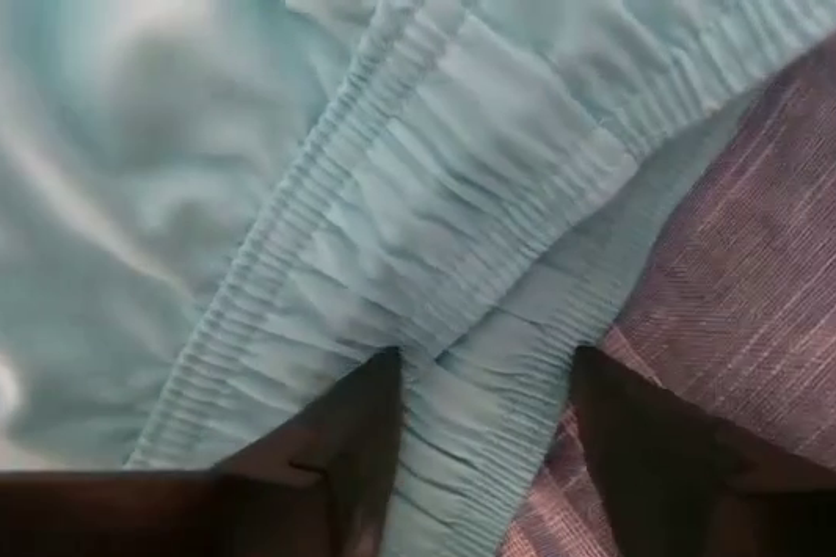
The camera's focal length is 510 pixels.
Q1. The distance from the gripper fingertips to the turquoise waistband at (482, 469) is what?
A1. 2.0 centimeters

